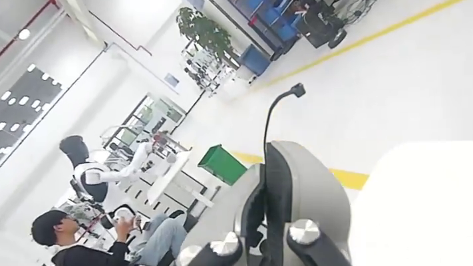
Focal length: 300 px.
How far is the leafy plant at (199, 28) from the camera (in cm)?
543.6
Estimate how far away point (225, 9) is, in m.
4.736
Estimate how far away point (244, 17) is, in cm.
482.4
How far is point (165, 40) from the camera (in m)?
6.168
